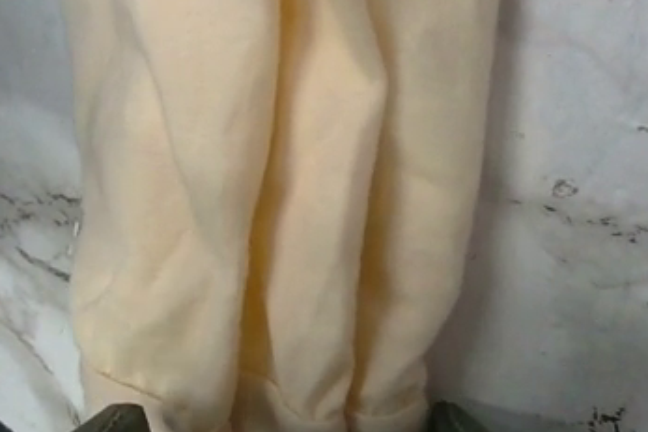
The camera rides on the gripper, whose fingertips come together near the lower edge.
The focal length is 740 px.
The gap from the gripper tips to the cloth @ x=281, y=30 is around 7.4 centimetres.
